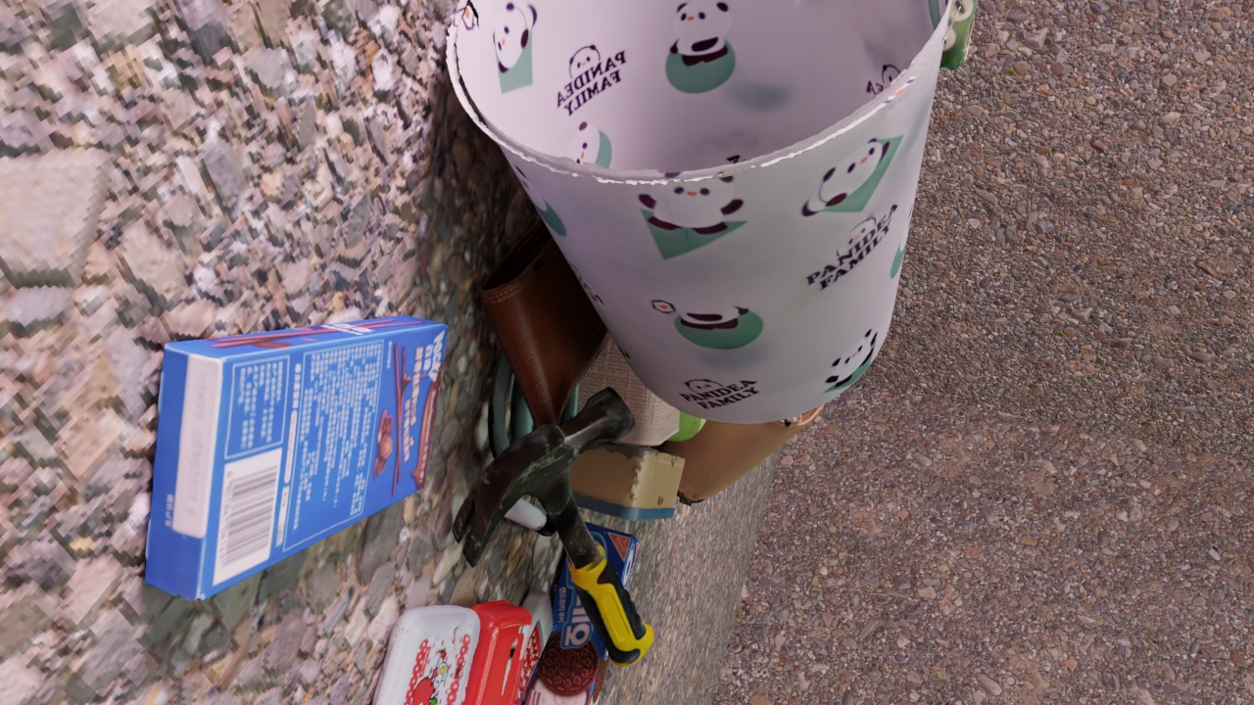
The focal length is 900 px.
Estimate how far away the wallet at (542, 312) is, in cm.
56.9
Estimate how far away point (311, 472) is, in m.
0.35
